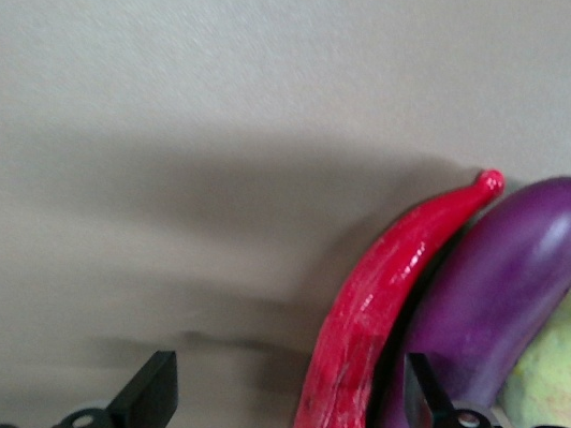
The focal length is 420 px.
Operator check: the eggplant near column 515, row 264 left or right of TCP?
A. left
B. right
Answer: B
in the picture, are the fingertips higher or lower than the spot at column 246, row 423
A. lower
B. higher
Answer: B
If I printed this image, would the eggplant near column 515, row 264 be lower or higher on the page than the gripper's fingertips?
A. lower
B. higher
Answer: B
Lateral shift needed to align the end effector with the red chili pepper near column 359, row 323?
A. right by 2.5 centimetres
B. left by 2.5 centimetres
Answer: A
